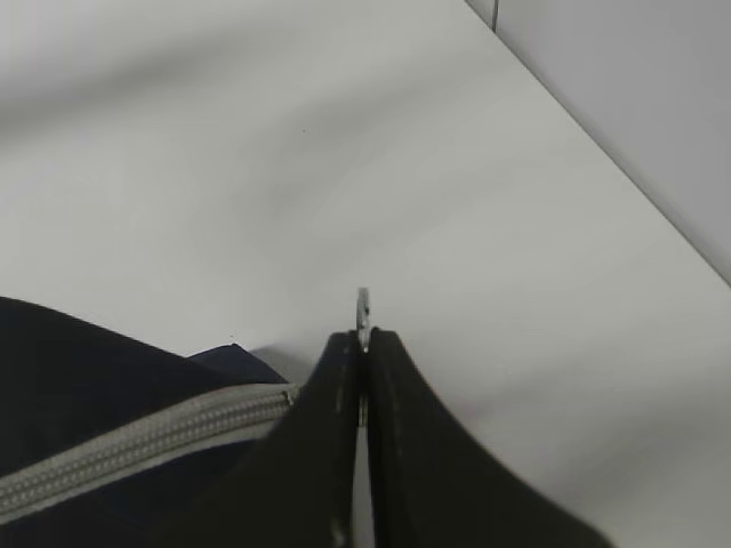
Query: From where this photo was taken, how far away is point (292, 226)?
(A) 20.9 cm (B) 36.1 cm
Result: (B) 36.1 cm
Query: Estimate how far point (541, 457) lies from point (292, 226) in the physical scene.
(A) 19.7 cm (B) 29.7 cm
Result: (A) 19.7 cm
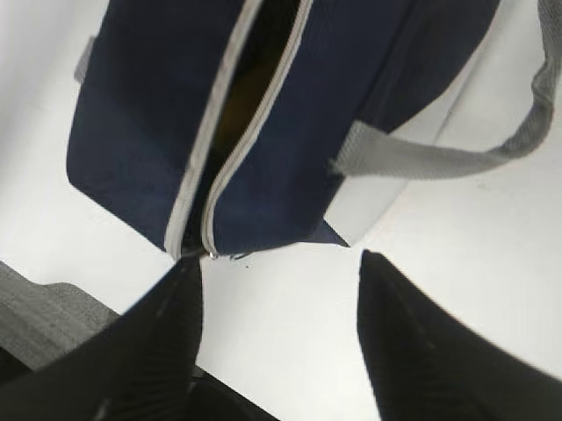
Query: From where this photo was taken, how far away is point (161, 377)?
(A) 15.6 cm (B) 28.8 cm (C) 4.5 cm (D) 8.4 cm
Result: (D) 8.4 cm
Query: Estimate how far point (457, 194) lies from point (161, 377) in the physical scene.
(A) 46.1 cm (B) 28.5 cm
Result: (B) 28.5 cm
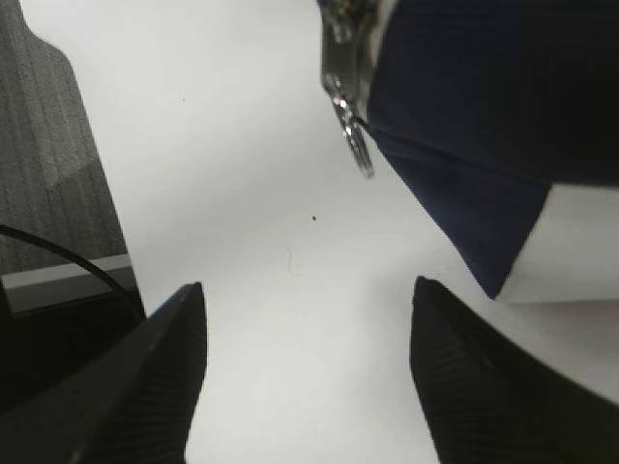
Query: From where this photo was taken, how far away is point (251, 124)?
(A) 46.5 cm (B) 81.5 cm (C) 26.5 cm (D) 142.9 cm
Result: (C) 26.5 cm
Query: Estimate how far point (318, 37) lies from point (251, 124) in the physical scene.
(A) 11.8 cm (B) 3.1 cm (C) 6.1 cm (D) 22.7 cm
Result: (C) 6.1 cm
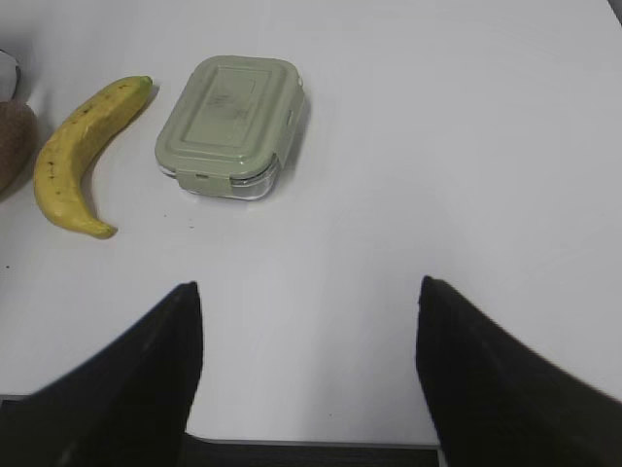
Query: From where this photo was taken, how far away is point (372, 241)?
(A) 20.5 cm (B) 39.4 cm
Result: (B) 39.4 cm
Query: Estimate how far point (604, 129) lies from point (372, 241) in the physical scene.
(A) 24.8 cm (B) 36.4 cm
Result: (A) 24.8 cm
